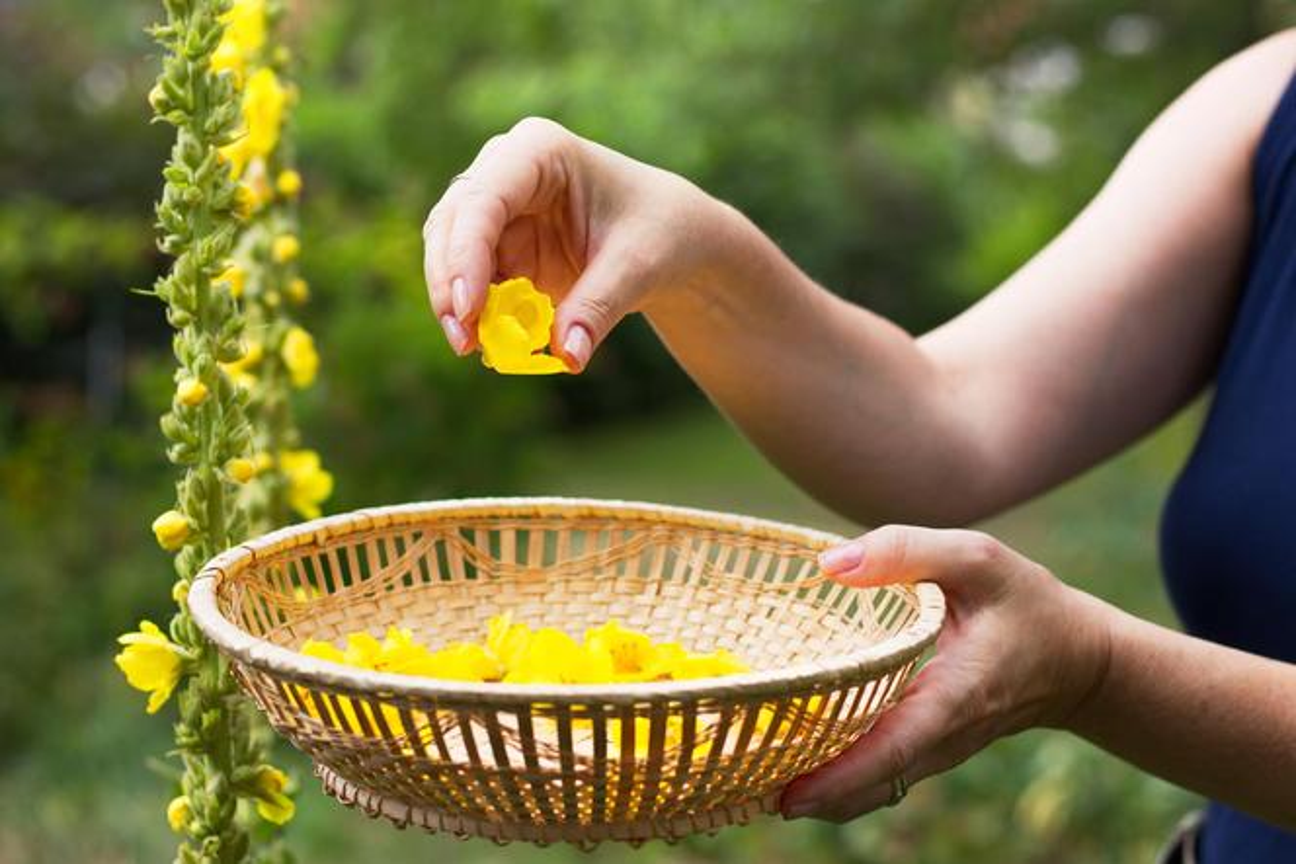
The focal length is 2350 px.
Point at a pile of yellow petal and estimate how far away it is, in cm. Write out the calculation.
Position in the image: (531, 654)
Edge pixels: (301, 650), (746, 666)
Size in the image = √((746 − 301)² + (666 − 650)²) = 445 px
Real size ≈ 18.1 cm
Distance from the camera = focal length × real size ÷ size in the image = 2350 × 18.1 ÷ 445 = 95.6 cm
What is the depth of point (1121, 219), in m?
1.257
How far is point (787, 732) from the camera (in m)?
0.862
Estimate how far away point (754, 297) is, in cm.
112.0
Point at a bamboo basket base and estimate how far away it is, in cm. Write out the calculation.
Position in the image: (537, 829)
Edge pixels: (323, 786), (771, 814)
Size in the image = √((771 − 323)² + (814 − 786)²) = 449 px
Real size ≈ 16.7 cm
Distance from the camera = focal length × real size ÷ size in the image = 2350 × 16.7 ÷ 449 = 87.4 cm
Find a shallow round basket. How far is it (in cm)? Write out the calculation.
Position in the image: (565, 726)
Edge pixels: (202, 627), (904, 673)
Size in the image = √((904 − 202)² + (673 − 627)²) = 704 px
Real size ≈ 26.5 cm
Distance from the camera = focal length × real size ÷ size in the image = 2350 × 26.5 ÷ 704 = 88.5 cm
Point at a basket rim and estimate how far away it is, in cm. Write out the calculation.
Position in the image: (531, 695)
Edge pixels: (186, 601), (941, 625)
Size in the image = √((941 − 186)² + (625 − 601)²) = 755 px
Real size ≈ 26.9 cm
Distance from the camera = focal length × real size ÷ size in the image = 2350 × 26.9 ÷ 755 = 83.7 cm
